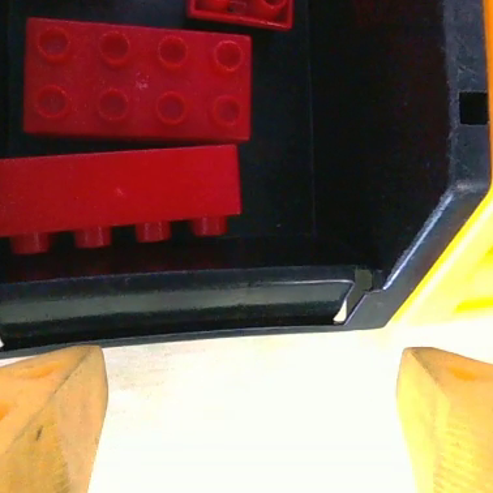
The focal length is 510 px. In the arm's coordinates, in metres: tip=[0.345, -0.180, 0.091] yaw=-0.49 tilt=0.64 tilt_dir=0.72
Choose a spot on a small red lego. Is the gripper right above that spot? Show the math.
Small red lego: at (81, 193)
Going straight down, the gripper lands at: (216, 308)
Error right in the picture ~ -0.034 m
Error up in the picture ~ 0.028 m
Picture right, in the arm's axes = (cos(yaw), sin(yaw)) = (cos(-0.49), sin(-0.49)) = (0.882, -0.471)
Picture up, in the arm's axes = (-sin(yaw), cos(yaw)) = (0.471, 0.882)
Move = error right * picture right + error up * picture up = -0.034 * (0.882, -0.471) + 0.028 * (0.471, 0.882) = (-0.017, 0.041) m
New position = tip + move = (0.345, -0.180) + (-0.017, 0.041) = (0.328, -0.139) m
Distance to move = sqrt((-0.017)**2 + 0.041**2) = 0.044 m
Lined up (within 0.02 m)? 0.044 >= 0.02, so no
